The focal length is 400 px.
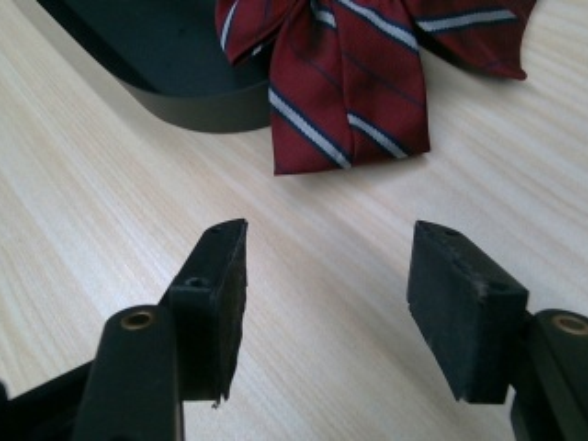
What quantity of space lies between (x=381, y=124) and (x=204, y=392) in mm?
119

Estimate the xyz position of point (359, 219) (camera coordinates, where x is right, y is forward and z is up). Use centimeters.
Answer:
(2.7, 16.6, 0.0)

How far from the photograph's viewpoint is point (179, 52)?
0.21m

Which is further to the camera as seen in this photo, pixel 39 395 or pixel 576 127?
pixel 576 127

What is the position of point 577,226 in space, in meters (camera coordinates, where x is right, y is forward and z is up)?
(0.106, 0.149, -0.002)

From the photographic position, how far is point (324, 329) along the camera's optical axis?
0.509 feet

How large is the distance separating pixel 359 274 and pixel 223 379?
3.62 inches

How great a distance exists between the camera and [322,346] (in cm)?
15.3

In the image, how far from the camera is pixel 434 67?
180 mm

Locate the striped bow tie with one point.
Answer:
(351, 83)

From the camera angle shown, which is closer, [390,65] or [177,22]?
[390,65]

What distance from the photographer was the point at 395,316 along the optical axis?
151mm

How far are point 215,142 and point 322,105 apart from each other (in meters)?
0.06

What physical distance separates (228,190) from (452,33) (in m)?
0.11

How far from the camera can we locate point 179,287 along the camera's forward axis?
7.1 cm

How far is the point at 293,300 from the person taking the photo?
0.16 m

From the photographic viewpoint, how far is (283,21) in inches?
6.46

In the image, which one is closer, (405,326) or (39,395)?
(39,395)
